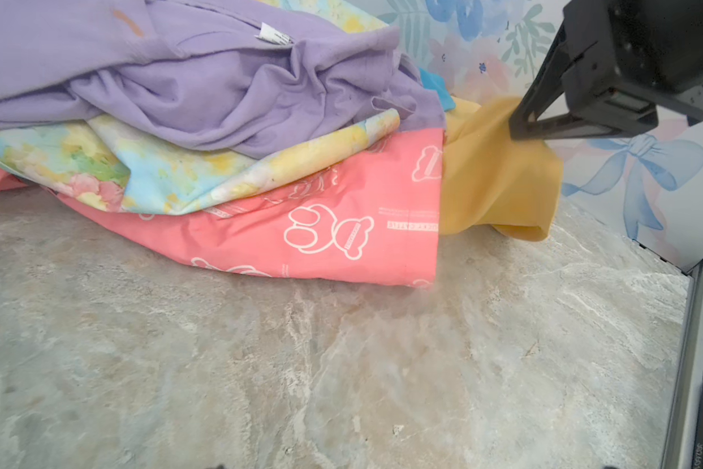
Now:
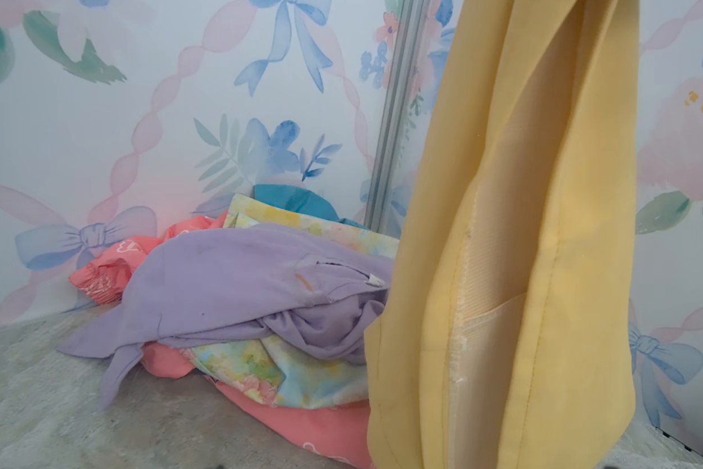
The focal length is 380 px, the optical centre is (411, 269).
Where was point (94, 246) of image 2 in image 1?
out of view
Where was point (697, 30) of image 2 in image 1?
out of view
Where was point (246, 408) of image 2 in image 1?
[111, 229]
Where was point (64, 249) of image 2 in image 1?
out of view
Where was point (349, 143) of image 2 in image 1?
out of view
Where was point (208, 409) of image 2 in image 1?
[62, 232]
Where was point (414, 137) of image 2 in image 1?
out of view
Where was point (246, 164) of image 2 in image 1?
out of view
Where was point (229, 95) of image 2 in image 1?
out of view
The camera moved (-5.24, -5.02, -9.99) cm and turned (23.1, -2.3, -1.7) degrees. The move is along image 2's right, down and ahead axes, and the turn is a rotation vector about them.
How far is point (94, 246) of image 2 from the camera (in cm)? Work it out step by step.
In image 1: out of view, so can't triangulate
Estimated depth ~ 48.5 cm
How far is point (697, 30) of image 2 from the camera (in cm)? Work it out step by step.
In image 1: out of view, so can't triangulate
Estimated depth ~ 47.6 cm
